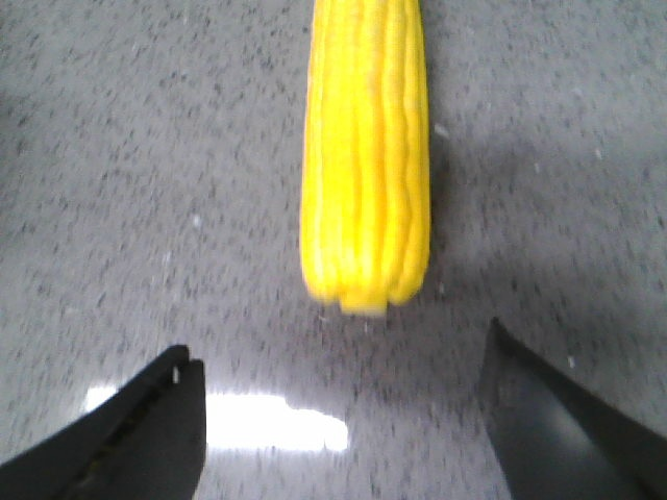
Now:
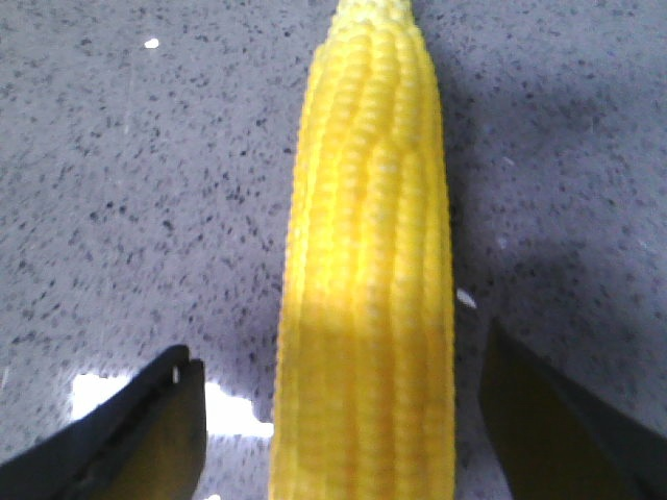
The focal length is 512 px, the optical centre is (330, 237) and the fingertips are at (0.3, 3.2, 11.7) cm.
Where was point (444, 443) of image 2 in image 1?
[422, 205]
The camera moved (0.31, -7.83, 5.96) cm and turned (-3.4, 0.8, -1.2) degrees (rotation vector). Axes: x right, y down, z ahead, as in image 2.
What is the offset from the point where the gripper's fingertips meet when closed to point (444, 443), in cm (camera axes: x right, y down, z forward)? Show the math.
Match in image 1: (422, 205)
Lens distortion: small
With the camera's turn undone = (422, 205) rotated by (3.4, -0.8, 1.2) degrees = (416, 176)
Shift in y = 176 − 443 = -267 px
Pixels from centre = 176 − 237 = -61 px
Depth = (focal length × move down − pixels from centre × move ahead) / shift = (512 × (-7.83) − (-61) × 5.96) / (-267) = (-4008.96 − (-363.56)) / (-267) = -3645.4 / (-267) = 13.7 cm
Right of the camera = (x − centre x) × depth / focal length = (444 − 330) × 13.7 / 512 = 3.1 cm
Down from the camera = (y − centre y) × depth / focal length = (443 − 237) × 13.7 / 512 = 5.5 cm
From the fingertips = (right, down, depth) − fingertips = (3.1, 5.5, 13.7) − (0.3, 3.2, 11.7) = (2.8, 2.3, 2.0) cm
Would closing now pinch that exact spot? no
